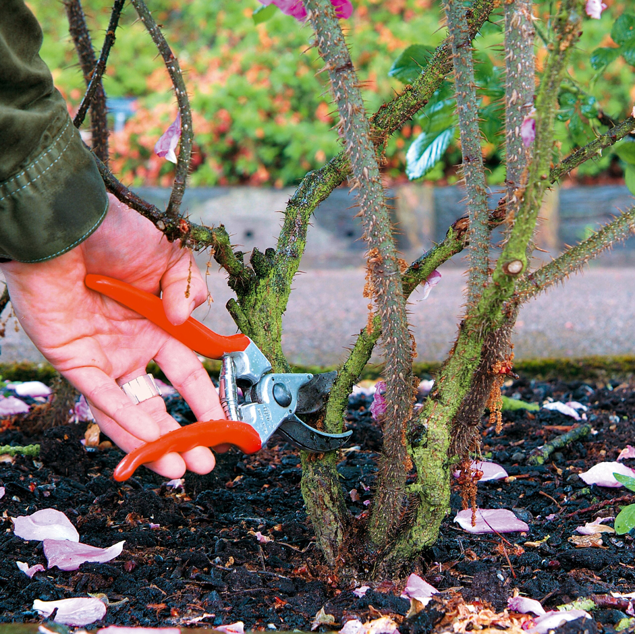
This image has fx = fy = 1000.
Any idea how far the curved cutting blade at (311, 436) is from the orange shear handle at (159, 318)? Approximately 133 mm
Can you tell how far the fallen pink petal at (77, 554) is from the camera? Approximately 665 mm
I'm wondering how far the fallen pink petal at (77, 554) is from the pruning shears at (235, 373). Approximately 159 mm
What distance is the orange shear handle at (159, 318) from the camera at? Approximately 690 mm
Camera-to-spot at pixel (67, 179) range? Approximately 634 mm
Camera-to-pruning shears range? Approximately 674 mm
